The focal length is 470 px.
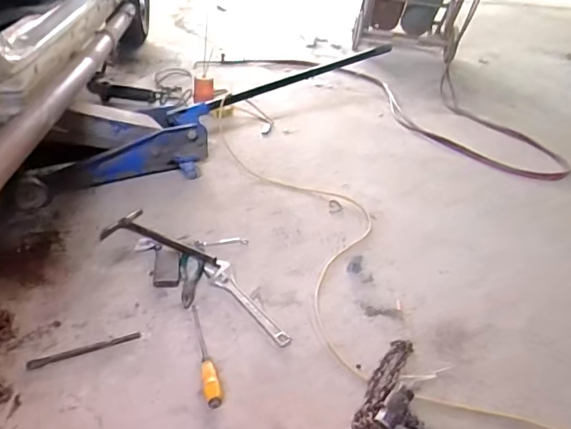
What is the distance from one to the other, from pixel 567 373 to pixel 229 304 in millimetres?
812

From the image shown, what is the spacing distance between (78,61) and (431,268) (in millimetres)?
1115

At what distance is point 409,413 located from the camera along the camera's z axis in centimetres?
85.2

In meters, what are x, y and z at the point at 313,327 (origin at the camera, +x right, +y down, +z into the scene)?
(0.061, 0.249, 1.027)

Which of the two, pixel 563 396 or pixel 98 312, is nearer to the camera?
pixel 98 312

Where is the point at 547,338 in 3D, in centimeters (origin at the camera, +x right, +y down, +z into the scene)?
(60.9, 28.7, 108.2)

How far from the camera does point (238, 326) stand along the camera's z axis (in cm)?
100.4

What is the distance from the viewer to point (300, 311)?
105.5cm

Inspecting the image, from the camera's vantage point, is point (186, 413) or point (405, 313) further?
point (405, 313)

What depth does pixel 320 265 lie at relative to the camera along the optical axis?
118.9cm

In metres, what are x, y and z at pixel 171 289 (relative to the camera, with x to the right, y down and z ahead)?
(-0.263, 0.172, 1.076)

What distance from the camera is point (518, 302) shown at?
1.074m

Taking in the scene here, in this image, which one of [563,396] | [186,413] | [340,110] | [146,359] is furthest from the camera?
[340,110]

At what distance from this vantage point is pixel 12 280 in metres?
1.050

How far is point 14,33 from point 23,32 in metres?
0.041

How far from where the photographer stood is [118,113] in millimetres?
1422

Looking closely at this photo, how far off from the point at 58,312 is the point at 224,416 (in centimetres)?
43.2

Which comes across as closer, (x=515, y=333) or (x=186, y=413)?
(x=186, y=413)

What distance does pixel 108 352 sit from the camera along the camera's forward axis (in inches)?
35.75

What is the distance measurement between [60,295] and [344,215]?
2.584 ft

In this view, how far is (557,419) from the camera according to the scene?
114.8cm

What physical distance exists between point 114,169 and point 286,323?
0.733 m

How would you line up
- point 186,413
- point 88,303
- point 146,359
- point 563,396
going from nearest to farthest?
1. point 186,413
2. point 146,359
3. point 88,303
4. point 563,396
